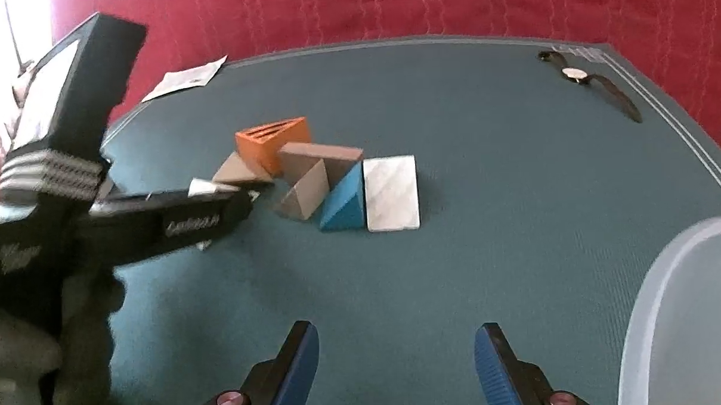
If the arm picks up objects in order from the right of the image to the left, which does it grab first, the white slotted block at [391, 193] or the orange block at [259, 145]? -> the white slotted block
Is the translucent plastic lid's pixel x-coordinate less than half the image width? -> no
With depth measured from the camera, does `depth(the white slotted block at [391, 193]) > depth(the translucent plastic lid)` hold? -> yes
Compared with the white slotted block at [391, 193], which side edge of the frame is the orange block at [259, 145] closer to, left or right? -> left
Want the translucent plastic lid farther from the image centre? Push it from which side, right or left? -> left
